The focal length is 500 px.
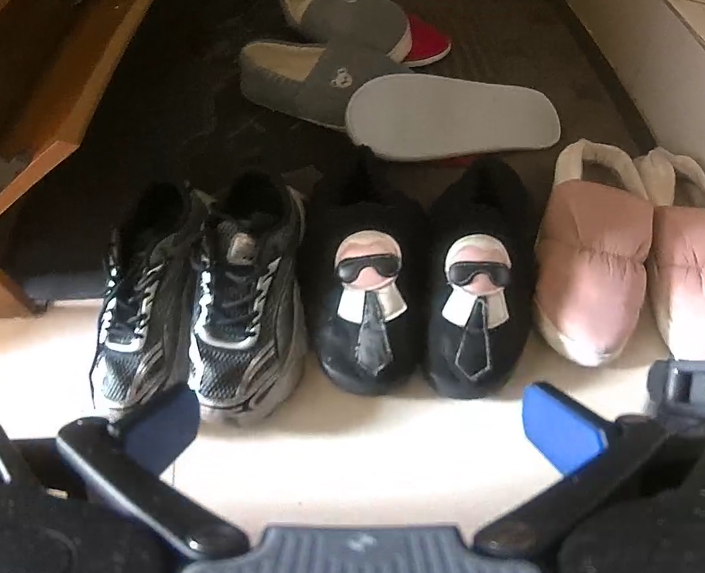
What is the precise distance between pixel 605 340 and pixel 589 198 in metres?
0.136

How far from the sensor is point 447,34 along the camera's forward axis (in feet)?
2.299

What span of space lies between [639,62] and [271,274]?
0.600 meters

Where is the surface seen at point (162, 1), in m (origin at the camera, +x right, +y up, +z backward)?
(-0.378, 0.558, -0.822)

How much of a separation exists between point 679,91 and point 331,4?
1.572 feet

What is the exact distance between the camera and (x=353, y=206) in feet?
1.398

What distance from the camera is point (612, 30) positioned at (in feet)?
2.098

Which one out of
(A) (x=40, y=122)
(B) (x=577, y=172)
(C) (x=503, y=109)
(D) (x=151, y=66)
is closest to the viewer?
(A) (x=40, y=122)

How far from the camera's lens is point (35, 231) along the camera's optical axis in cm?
55.2

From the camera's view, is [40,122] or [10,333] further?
[10,333]

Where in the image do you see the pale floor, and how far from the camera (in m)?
[385, 467], 0.407 m

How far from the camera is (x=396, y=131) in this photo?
524 mm

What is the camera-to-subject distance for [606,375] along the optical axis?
1.414 feet

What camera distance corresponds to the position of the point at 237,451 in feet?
1.375

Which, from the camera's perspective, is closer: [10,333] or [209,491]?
[209,491]

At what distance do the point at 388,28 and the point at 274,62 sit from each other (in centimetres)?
16.2

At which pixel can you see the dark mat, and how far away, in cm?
(190,92), 66.1 cm

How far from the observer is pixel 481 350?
400mm

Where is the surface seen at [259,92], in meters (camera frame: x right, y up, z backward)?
(-0.118, 0.245, -0.595)
